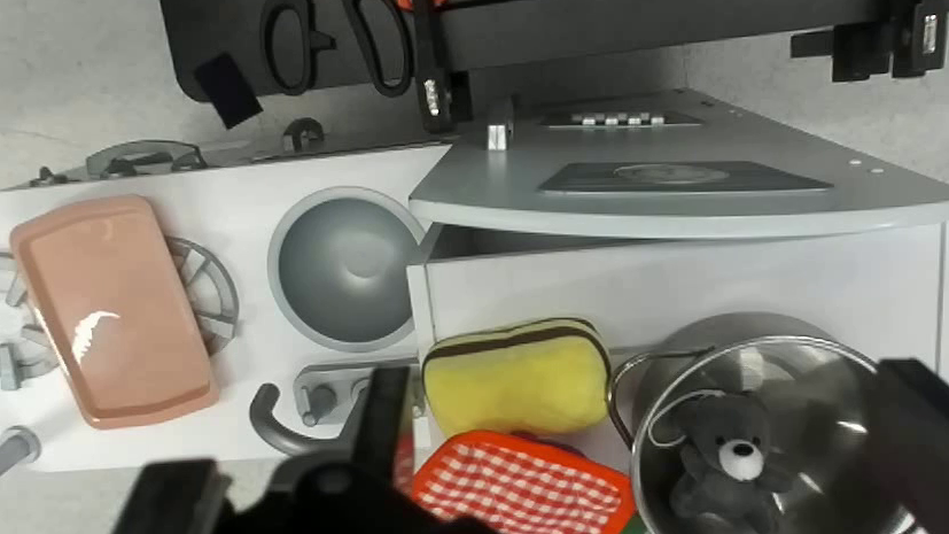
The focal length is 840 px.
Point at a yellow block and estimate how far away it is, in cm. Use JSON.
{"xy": [518, 381], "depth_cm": 37.2}
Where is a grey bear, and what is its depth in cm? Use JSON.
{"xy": [730, 458], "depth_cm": 38.0}
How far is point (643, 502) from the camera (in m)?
0.371
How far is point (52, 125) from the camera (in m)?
1.296
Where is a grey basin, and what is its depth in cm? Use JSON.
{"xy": [348, 267], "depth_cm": 84.9}
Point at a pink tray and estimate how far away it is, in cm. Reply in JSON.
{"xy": [133, 318], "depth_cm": 82.8}
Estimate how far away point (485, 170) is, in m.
0.472
